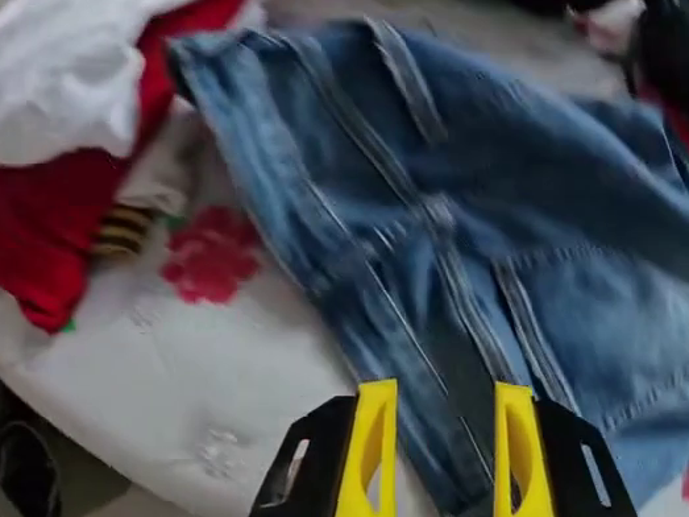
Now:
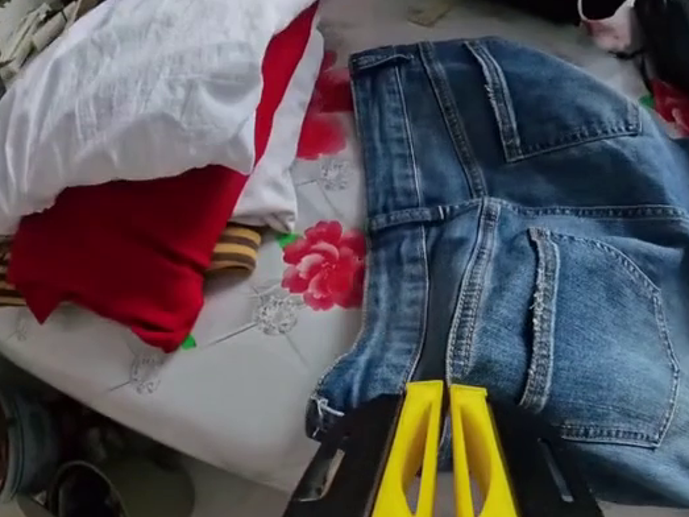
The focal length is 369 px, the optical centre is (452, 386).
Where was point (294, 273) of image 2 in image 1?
[173, 262]
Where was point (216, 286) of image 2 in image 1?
[102, 271]
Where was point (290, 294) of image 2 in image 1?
[165, 284]
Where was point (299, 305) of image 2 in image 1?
[170, 297]
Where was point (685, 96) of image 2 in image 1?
[673, 108]
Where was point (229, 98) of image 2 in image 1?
[95, 81]
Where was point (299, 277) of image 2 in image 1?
[178, 266]
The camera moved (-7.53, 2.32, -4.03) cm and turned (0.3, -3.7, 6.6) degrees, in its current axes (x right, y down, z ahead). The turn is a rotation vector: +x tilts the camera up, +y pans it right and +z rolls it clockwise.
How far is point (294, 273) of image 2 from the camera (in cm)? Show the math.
In image 1: (173, 262)
Lens distortion: too large to triangulate
Estimated depth ≈ 27.9 cm
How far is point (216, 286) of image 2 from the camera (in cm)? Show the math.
In image 1: (102, 271)
Lens distortion: too large to triangulate
Estimated depth ≈ 26.4 cm
